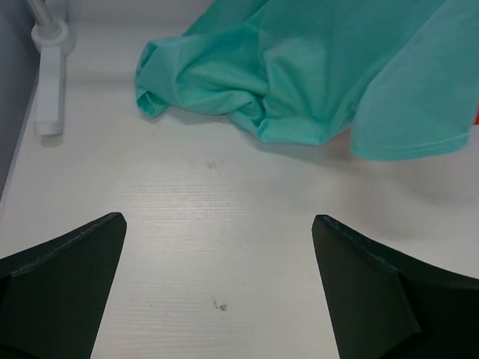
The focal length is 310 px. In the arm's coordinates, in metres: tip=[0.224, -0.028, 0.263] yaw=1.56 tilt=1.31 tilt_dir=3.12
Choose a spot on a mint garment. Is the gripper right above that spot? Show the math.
Mint garment: pixel (304, 63)
Going straight down, the gripper lands at: (211, 283)
Error right in the image ≈ 0.111 m
Error up in the image ≈ 0.264 m
Image right, in the arm's axes = (cos(yaw), sin(yaw)) = (cos(1.56), sin(1.56)) = (0.011, 1.000)
Image up, in the arm's axes = (-sin(yaw), cos(yaw)) = (-1.000, 0.011)
Move = error right * image right + error up * image up = 0.111 * (0.011, 1.000) + 0.264 * (-1.000, 0.011) = (-0.263, 0.114) m
Goal = tip + move = (0.224, -0.028) + (-0.263, 0.114) = (-0.039, 0.086) m
Distance to move = sqrt((-0.263)^2 + 0.114^2) = 0.287 m
Lined up (within 0.02 m)? 0.287 >= 0.02, so no
